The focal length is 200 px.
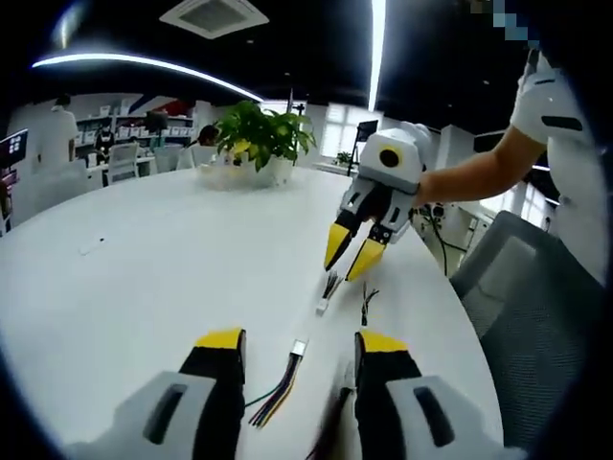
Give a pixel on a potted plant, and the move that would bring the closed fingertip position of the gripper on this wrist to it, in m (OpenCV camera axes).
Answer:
(259,144), offset (-0.140, -0.354, 0.464)

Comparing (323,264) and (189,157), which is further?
(189,157)

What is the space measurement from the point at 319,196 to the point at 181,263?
1.823ft

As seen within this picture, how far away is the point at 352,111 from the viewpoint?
464.6cm

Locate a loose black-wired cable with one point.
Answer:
(366, 305)

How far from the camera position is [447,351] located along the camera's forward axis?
0.150 m

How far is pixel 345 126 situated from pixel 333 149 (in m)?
0.754

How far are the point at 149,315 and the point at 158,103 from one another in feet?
20.270

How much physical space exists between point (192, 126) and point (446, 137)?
6997 millimetres

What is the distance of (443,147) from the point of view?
3.794m

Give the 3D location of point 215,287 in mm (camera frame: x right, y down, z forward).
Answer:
(-97, 54, 202)

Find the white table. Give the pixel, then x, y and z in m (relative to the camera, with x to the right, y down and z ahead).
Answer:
[172,278], at (-0.153, 0.046, 0.198)

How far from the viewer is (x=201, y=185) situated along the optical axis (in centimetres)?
65.7

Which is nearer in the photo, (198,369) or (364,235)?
(198,369)

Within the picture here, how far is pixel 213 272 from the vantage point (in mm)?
226

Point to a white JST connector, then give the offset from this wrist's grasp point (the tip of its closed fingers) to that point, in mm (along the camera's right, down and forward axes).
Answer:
(299, 347), offset (-1, 40, 27)

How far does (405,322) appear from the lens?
0.192m

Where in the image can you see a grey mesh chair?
(522, 316)

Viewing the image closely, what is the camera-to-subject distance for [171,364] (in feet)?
0.352

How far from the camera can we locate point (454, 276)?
0.971 feet

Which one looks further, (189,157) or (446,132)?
(446,132)

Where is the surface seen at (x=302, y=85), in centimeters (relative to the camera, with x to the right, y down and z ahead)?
(-3.7, -376.0, 393.1)
